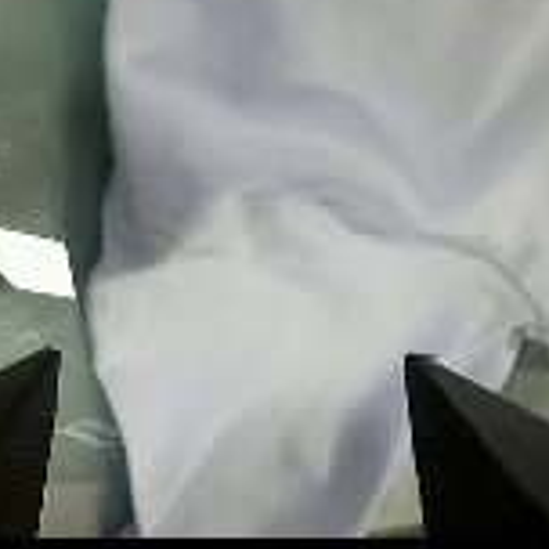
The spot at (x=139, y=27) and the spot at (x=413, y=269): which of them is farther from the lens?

That would be the spot at (x=413, y=269).

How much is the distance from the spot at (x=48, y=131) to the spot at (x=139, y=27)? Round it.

Estimated: 1 inch.

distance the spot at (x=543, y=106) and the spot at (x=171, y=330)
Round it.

Around 5 inches, point to point.

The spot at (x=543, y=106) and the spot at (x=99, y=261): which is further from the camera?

Farther: the spot at (x=543, y=106)

